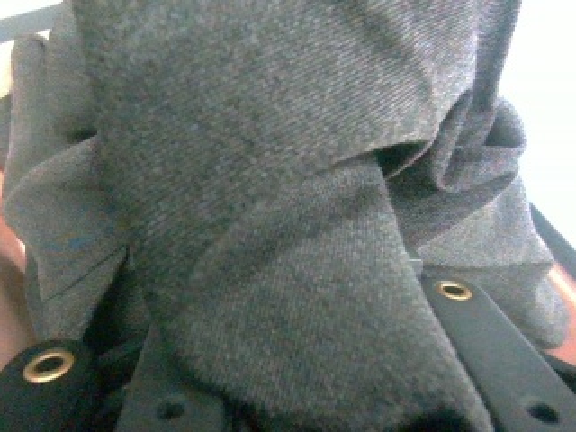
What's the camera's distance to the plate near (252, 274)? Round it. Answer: The camera can't see the plate from here.
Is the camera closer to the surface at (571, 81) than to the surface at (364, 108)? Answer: no
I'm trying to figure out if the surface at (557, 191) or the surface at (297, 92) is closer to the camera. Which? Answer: The surface at (297, 92) is nearer the lens.
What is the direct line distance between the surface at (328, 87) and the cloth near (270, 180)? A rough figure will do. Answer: Around 18 mm, point to point.
